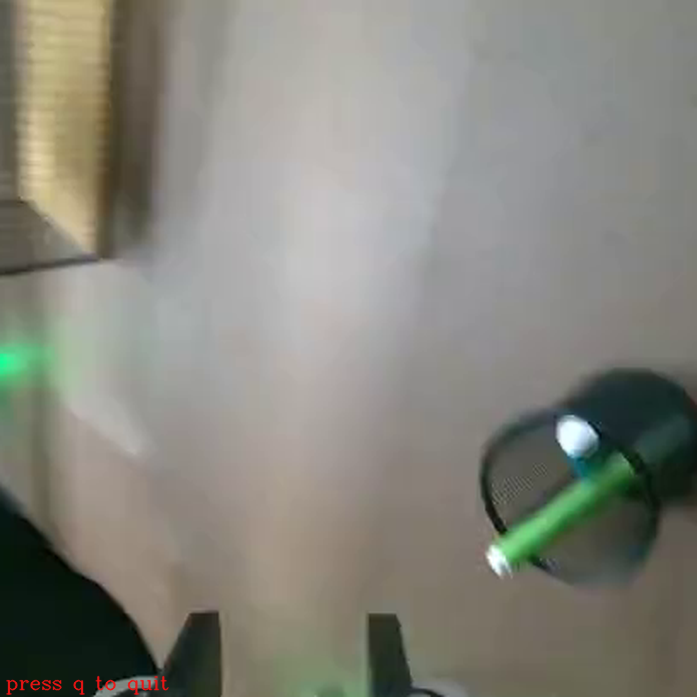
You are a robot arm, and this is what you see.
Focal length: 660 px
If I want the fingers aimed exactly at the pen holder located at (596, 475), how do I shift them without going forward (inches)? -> right 5.1; up 0.3
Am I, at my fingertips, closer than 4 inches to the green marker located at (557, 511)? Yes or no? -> no
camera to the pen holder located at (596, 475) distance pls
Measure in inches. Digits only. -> 11.9
